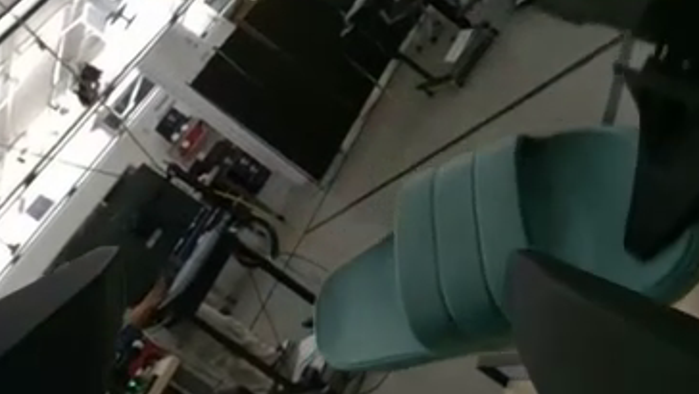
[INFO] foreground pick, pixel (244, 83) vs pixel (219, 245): Pixel (219, 245)
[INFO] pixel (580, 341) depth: 0.1 m
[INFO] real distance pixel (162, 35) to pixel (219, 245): 2.4 m
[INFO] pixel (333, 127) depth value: 5.3 m
